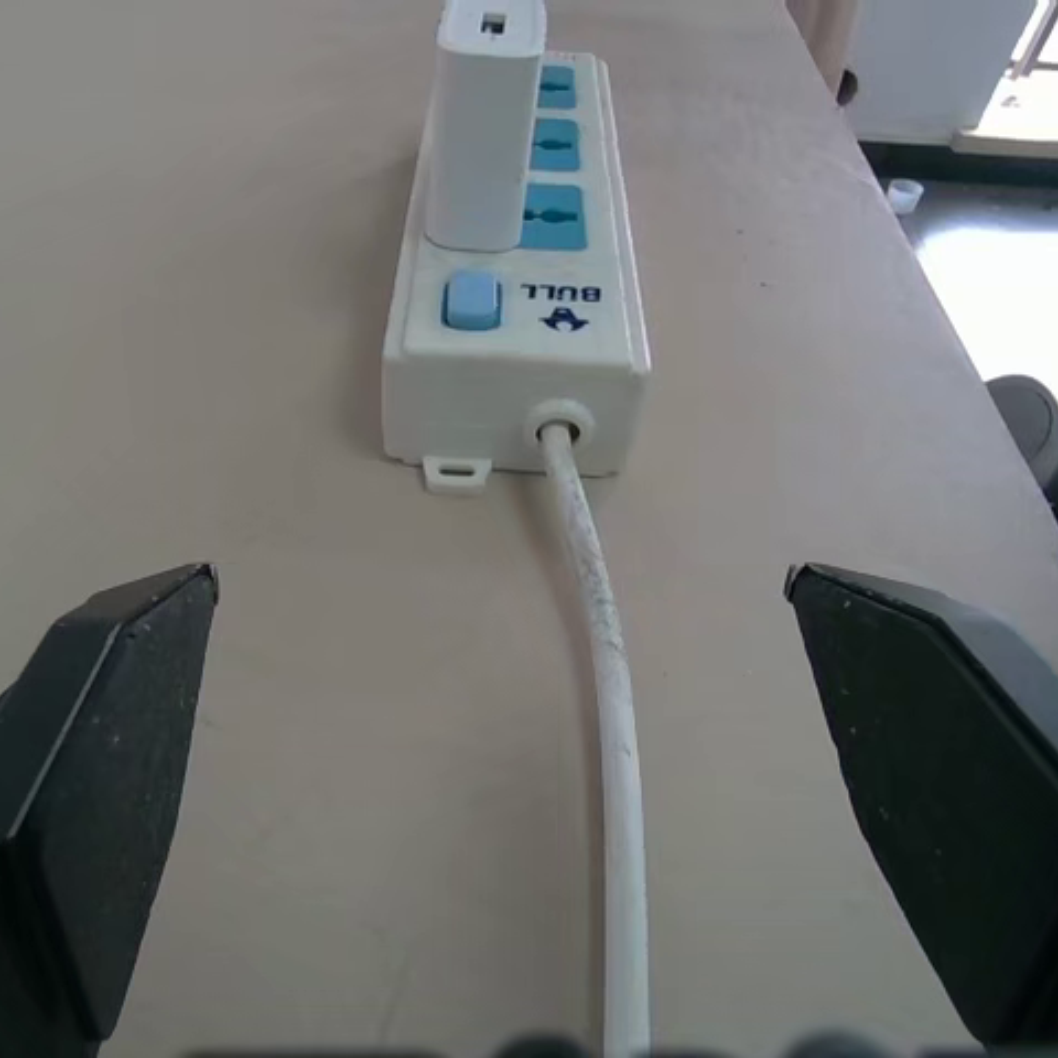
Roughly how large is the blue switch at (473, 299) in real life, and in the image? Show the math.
Actual span ≈ 1.2 cm
Endpoints: (444, 299), (501, 299)
Apparent span = 501 − 444 = 57 px
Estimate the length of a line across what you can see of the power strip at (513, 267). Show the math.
Actual span ≈ 5.4 cm
Endpoints: (400, 267), (633, 267)
Apparent span = 633 − 400 = 233 px
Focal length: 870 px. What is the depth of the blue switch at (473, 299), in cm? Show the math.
Distance = focal length × actual span / apparent span = 870 × 1.2 / 57 = 18.3 cm
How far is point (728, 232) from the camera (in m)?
0.276
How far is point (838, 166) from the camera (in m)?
0.306
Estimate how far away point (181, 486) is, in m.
0.199
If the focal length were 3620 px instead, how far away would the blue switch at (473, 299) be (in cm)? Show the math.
Distance = focal length × actual span / apparent span = 3620 × 1.2 / 57 = 76.2 cm
